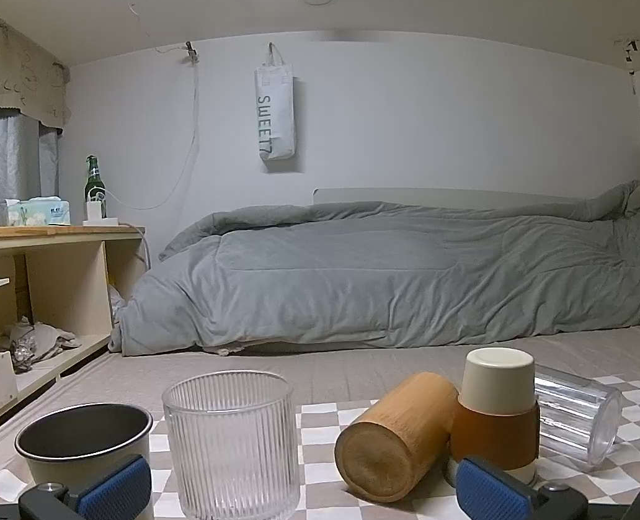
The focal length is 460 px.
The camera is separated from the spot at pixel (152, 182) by 1.45m.
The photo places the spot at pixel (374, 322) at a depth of 1.09m.
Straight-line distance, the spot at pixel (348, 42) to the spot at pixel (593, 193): 1.04m.
